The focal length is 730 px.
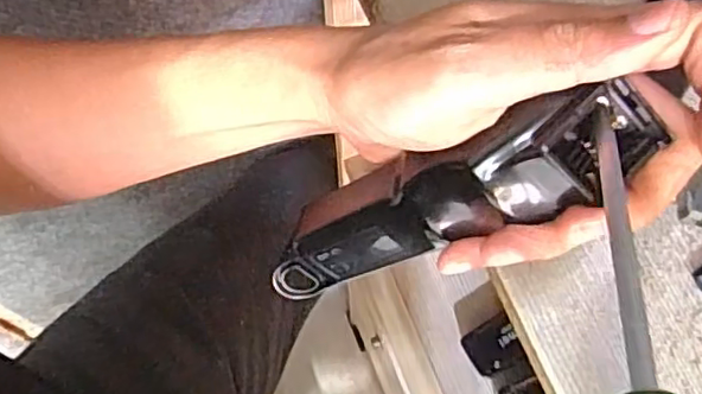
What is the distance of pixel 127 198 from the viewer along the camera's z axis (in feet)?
2.382

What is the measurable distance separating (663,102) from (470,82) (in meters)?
0.069

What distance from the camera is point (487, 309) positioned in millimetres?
547

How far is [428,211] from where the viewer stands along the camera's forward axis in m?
0.274

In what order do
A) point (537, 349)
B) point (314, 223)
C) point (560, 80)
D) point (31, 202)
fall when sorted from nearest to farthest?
1. point (560, 80)
2. point (537, 349)
3. point (314, 223)
4. point (31, 202)

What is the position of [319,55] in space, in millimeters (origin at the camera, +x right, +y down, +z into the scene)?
(-12, -53, 271)

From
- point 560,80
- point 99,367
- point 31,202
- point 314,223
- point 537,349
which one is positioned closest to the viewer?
point 560,80

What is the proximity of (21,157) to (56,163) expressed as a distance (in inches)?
0.61

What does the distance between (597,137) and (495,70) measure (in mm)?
41

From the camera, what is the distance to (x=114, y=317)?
570 millimetres

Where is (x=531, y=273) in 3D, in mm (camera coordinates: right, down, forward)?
(71, 30, 287)

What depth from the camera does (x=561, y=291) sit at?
0.283 m

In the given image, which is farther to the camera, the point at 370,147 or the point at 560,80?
the point at 370,147

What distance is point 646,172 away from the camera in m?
0.233

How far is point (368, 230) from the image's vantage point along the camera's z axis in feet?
0.950

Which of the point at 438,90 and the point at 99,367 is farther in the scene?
the point at 99,367

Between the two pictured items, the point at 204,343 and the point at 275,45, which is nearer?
the point at 275,45

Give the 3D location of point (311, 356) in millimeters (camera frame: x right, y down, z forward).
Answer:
(-62, 247, 1130)

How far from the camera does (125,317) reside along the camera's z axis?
22.33 inches

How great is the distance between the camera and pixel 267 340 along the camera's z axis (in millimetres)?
605

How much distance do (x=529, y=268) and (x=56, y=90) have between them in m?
0.215

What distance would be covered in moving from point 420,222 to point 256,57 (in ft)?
0.296

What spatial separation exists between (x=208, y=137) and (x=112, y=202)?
1.491 feet
